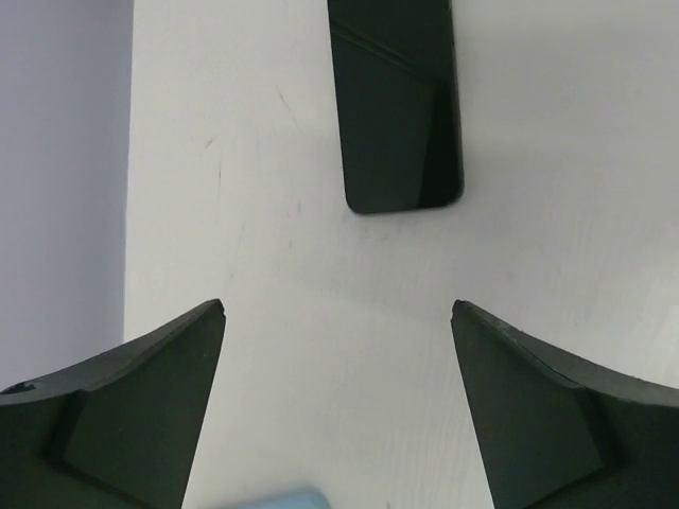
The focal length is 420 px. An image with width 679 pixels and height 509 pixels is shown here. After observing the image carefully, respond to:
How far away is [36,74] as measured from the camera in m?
0.370

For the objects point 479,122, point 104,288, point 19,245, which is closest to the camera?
point 479,122

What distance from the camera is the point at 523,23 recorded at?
0.200m

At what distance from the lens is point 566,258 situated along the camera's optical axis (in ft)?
0.658

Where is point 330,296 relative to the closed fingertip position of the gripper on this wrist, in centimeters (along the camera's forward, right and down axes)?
(12.7, -0.6, 0.6)

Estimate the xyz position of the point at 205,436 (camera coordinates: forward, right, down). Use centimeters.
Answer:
(36.2, -12.0, 15.3)

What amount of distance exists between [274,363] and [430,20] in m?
0.243

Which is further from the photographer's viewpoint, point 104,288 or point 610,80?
point 104,288

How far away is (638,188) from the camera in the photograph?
18.3cm

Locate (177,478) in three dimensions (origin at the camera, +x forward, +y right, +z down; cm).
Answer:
(10.9, -4.4, 5.8)

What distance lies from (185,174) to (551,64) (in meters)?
0.274

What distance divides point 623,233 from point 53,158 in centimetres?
46.4

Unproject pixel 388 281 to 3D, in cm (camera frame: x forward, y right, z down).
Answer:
(25.3, 2.8, 1.2)

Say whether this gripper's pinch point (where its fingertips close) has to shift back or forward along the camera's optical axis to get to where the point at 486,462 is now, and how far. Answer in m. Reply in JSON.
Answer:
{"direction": "back", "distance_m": 0.034}

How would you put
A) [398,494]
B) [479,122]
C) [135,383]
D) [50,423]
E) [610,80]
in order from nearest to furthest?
[50,423]
[135,383]
[610,80]
[479,122]
[398,494]

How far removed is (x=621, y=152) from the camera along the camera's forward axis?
0.606 ft

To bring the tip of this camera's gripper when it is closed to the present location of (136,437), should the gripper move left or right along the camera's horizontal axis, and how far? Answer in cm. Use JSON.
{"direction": "left", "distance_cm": 4.2}

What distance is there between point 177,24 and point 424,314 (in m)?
0.300

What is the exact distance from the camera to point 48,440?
2.42 inches

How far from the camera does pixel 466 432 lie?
0.771 ft

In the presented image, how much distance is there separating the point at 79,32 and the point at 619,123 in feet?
1.490

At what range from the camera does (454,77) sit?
217mm

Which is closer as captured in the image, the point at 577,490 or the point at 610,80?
the point at 577,490

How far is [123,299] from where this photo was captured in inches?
16.54

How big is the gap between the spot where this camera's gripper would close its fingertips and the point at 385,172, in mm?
118

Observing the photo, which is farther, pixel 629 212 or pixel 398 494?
pixel 398 494

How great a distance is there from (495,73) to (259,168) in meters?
0.167
